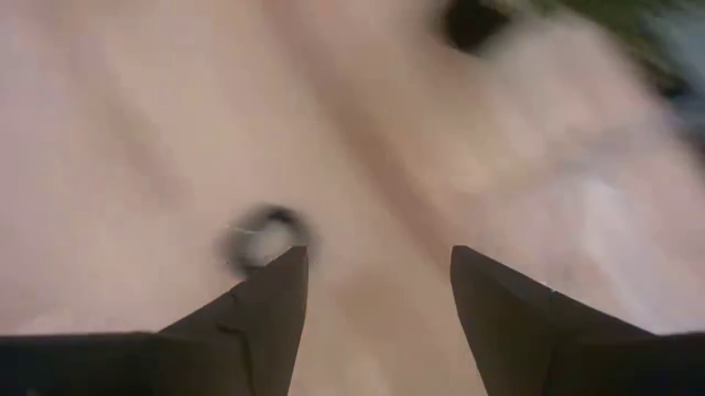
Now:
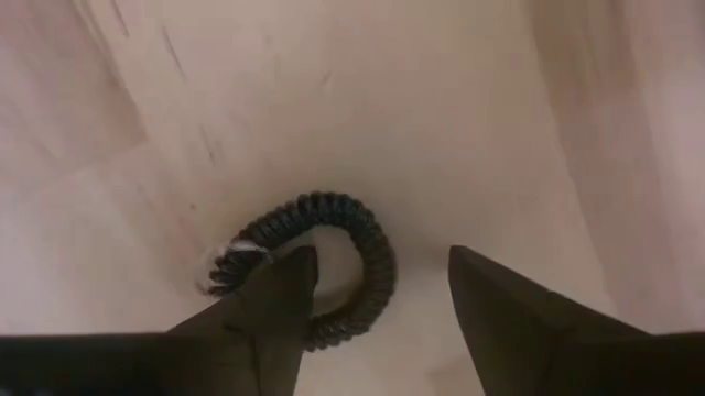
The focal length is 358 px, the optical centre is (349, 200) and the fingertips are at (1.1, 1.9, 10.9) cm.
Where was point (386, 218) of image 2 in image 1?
[304, 209]
